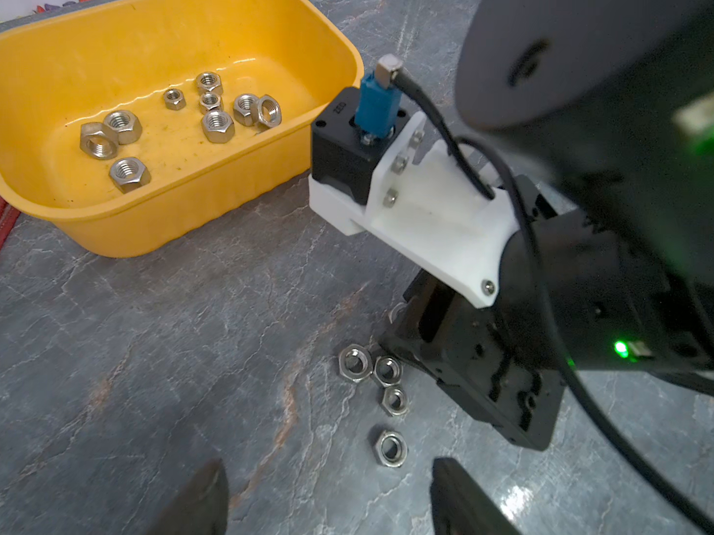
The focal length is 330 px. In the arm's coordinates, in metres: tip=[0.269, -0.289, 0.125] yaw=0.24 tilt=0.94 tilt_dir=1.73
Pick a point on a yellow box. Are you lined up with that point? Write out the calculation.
Yellow box: pixel (156, 217)
Going straight down, the gripper lands at: (304, 471)
Gap right in the image ≈ -0.096 m
Gap up in the image ≈ 0.130 m
Image right, in the arm's axes = (cos(yaw), sin(yaw)) = (cos(0.24), sin(0.24)) = (0.971, 0.238)
Image up, in the arm's axes = (-sin(yaw), cos(yaw)) = (-0.238, 0.971)
Move = gap right × image right + gap up × image up = -0.096 × (0.971, 0.238) + 0.130 × (-0.238, 0.971) = (-0.124, 0.103) m
New position = tip + move = (0.269, -0.289) + (-0.124, 0.103) = (0.145, -0.186) m
Distance to move = √((-0.124)² + 0.103²) = 0.161 m
Lined up (within 0.02 m)? 0.161 ≥ 0.02, so no
